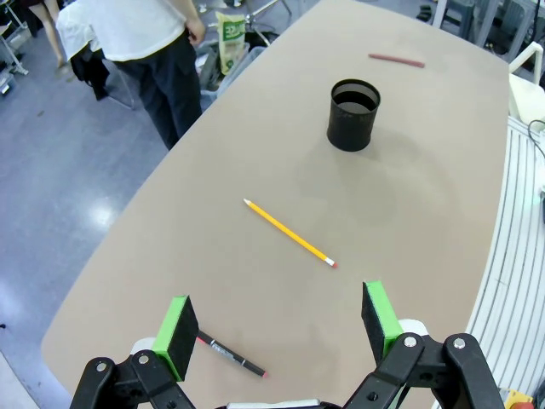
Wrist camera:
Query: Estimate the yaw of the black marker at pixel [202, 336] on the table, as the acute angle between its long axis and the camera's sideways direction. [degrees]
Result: around 30 deg
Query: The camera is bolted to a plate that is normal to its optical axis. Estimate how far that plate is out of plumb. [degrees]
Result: around 63 deg
